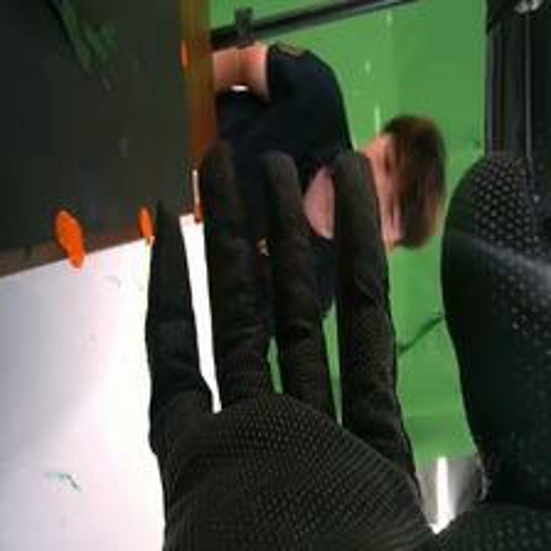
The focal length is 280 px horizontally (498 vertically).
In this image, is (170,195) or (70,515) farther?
(170,195)

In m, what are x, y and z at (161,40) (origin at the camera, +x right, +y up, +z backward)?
(-0.126, 0.141, -0.297)

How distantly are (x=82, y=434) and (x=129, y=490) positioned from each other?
0.057m

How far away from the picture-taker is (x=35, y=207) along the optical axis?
149mm

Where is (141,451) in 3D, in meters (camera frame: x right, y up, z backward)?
(-0.114, -0.083, -0.230)

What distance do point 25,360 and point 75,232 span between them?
0.052 meters

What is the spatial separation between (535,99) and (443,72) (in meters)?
1.747

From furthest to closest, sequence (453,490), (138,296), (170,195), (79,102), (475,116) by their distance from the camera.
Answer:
(453,490)
(475,116)
(170,195)
(138,296)
(79,102)

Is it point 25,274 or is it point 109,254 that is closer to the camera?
point 25,274

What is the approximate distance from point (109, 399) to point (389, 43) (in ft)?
4.933

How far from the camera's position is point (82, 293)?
177 millimetres

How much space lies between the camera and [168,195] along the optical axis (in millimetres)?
297

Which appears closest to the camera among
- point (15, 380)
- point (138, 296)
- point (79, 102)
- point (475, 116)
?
point (15, 380)

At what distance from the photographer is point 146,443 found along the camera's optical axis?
0.238m

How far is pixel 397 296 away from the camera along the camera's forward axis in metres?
1.370

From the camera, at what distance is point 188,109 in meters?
0.361

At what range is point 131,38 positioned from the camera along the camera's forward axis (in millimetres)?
244

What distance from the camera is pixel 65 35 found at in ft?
0.570

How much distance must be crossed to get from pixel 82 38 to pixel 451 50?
159.2 cm

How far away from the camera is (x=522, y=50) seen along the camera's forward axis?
2379 mm

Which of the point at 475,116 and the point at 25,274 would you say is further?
the point at 475,116

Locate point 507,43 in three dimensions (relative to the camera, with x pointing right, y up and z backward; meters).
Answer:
(2.054, 1.160, -2.465)
